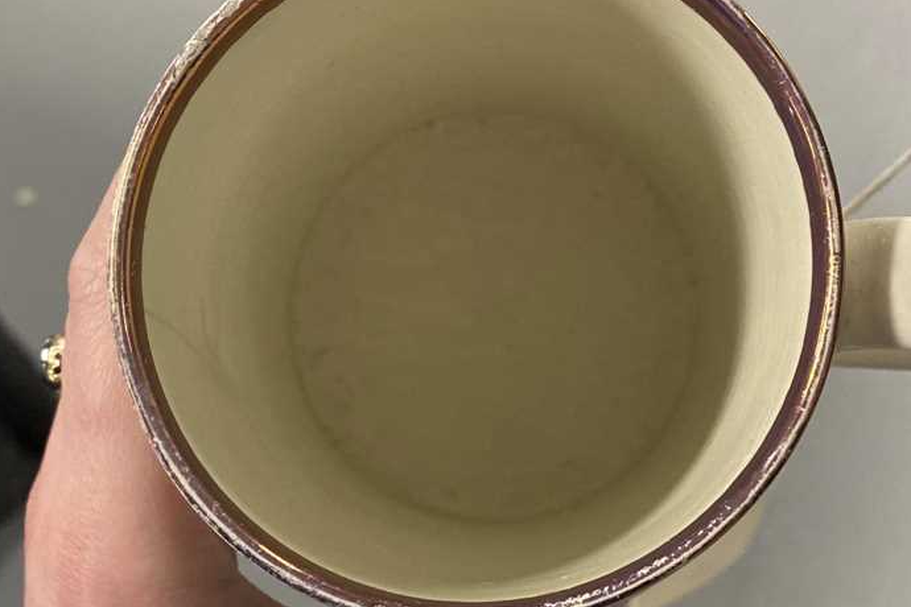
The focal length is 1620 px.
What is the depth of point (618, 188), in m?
0.233
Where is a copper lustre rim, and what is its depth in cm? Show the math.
Location: (264, 5)
Edges: (122, 362), (823, 148)
Size in pixels = sqrt((823 - 122)**2 + (362 - 148)**2) = 733 px
Physical size ~ 7.8 cm
Depth = focal length * physical size / size in pixels = 1620 * 7.8 / 733 = 17.2 cm
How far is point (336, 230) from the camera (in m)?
0.234
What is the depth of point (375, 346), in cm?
23.3
